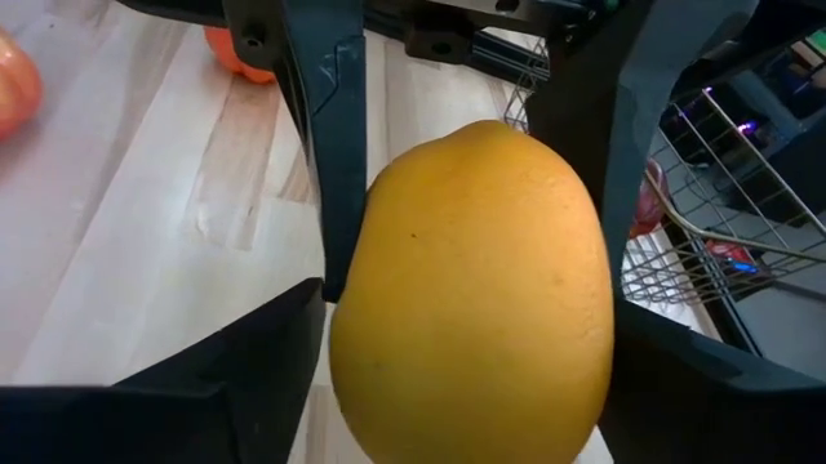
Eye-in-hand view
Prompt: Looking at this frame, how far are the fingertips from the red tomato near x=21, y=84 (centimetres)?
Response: 26.7

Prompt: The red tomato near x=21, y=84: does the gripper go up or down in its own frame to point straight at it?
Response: up

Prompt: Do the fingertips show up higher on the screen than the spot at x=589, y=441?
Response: yes

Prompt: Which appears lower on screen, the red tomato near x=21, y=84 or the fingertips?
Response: the fingertips

